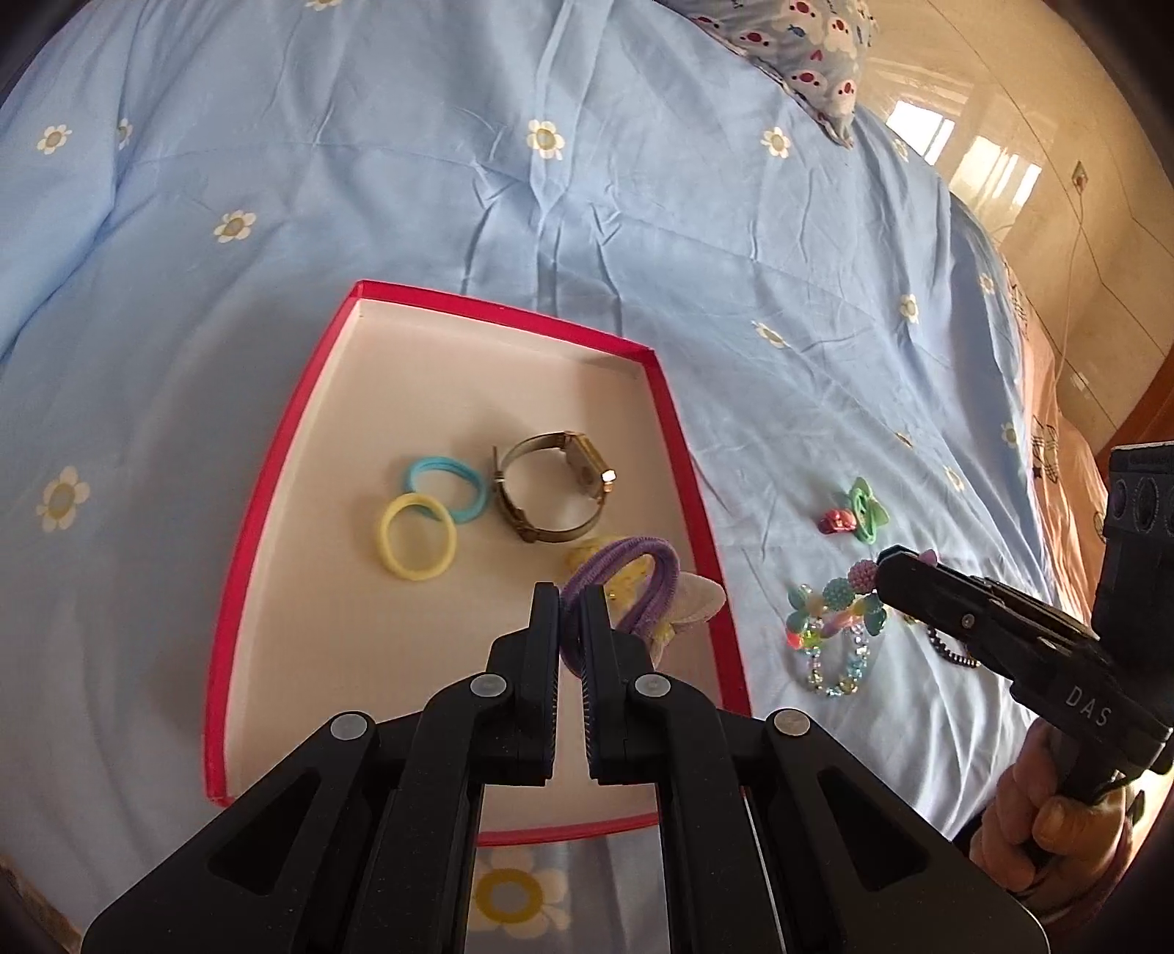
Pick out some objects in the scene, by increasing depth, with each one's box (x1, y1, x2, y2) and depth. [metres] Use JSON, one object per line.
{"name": "red and white box", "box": [205, 281, 749, 844], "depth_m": 0.157}
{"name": "blue hair tie", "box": [404, 456, 488, 524], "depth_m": 0.224}
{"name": "wristwatch", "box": [493, 432, 616, 542], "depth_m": 0.235}

